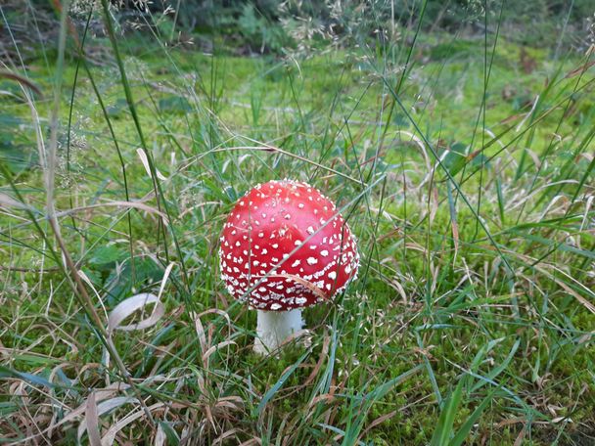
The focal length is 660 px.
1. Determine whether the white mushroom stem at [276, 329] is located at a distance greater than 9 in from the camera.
yes
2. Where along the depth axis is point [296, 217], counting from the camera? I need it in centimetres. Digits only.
39.9
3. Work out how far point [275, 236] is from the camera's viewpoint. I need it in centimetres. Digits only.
39.3
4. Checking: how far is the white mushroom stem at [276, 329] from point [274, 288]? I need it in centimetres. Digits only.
7.2
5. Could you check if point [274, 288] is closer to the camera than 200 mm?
no
